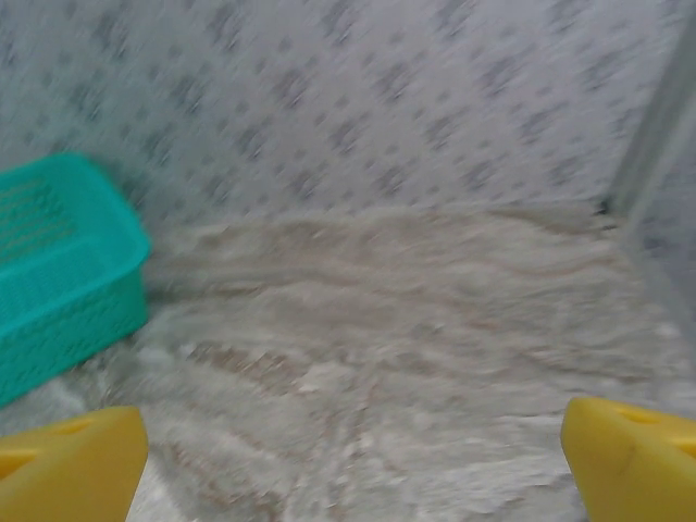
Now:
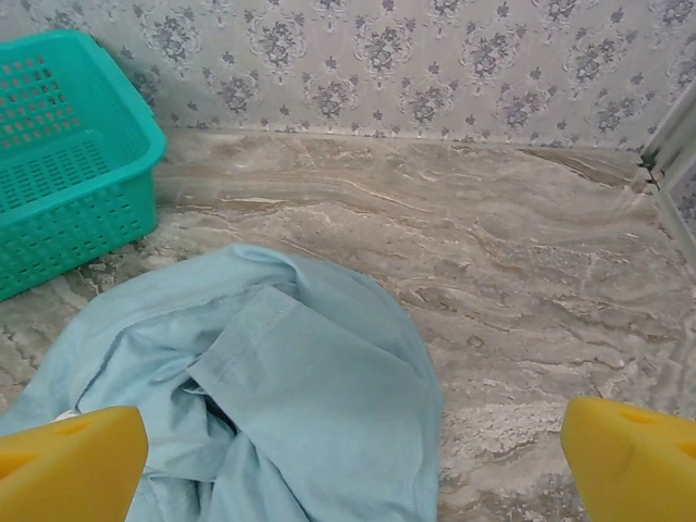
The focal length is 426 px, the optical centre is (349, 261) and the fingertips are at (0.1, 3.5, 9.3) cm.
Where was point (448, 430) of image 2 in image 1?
[435, 494]
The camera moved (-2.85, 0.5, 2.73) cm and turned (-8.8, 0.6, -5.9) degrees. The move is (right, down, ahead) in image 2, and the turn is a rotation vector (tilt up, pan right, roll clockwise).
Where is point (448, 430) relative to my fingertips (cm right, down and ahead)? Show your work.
Same point in image 1: (435, 494)
Lens distortion: small
With the camera's turn undone = (435, 494) rotated by (8.8, -0.6, 5.9) degrees = (405, 421)
Shift in x = 405 - 448 = -43 px
Pixels from centre = 405 - 349 = 56 px
Depth = (focal length * move right - pixels from centre * move ahead) / shift = (426 * (-2.85) - 56 * 2.73) / (-43) = (-1214.1 - 152.88) / (-43) = -1366.98 / (-43) = 31.8 cm
Right of the camera = (x - centre x) * depth / focal length = (448 - 349) * 31.8 / 426 = 7.4 cm
Down from the camera = (y - centre y) * depth / focal length = (430 - 261) * 31.8 / 426 = 12.6 cm
From the fingertips = (right, down, depth) - fingertips = (7.4, 12.6, 31.8) - (0.1, 3.5, 9.3) = (7.3, 9.1, 22.5) cm
Is that point where the fingertips would close? no
